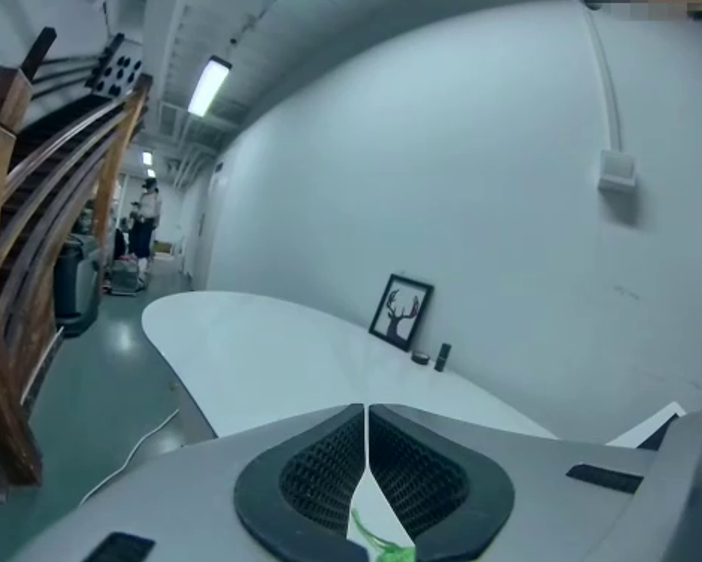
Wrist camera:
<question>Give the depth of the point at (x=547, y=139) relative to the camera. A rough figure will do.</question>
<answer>About 0.42 meters from the camera.</answer>
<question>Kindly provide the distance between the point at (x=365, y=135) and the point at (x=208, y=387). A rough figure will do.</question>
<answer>The distance is about 1.01 meters.</answer>
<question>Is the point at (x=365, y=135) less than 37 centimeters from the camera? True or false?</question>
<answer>False</answer>
